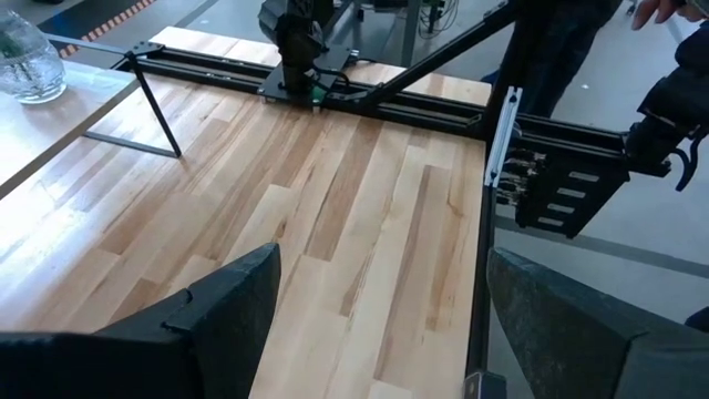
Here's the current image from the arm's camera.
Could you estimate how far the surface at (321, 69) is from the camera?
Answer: 0.671 metres.
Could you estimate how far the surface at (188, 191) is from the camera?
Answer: 0.537 metres.
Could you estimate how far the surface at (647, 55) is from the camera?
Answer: 2.529 metres.
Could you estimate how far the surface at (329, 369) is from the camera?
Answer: 0.385 metres.
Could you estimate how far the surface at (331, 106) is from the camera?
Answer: 0.665 metres.
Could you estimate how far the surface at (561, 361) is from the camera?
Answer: 0.075 metres.
